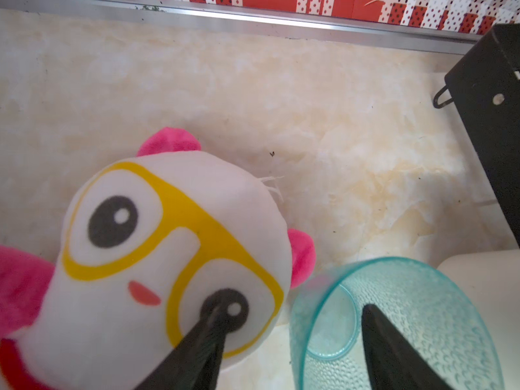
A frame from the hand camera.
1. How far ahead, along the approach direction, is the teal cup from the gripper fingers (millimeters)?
11 mm
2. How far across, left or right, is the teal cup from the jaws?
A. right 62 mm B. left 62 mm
A. right 62 mm
